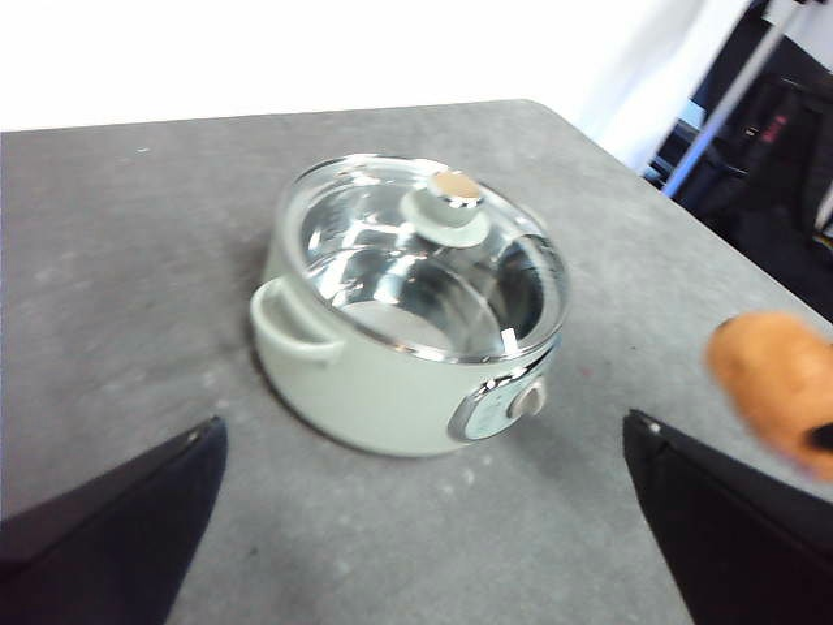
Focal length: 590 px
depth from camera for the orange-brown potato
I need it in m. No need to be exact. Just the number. 0.31
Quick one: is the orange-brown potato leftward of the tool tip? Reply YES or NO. NO.
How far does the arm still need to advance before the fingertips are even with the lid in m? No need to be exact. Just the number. 0.43
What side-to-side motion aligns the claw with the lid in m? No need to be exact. left: 0.02
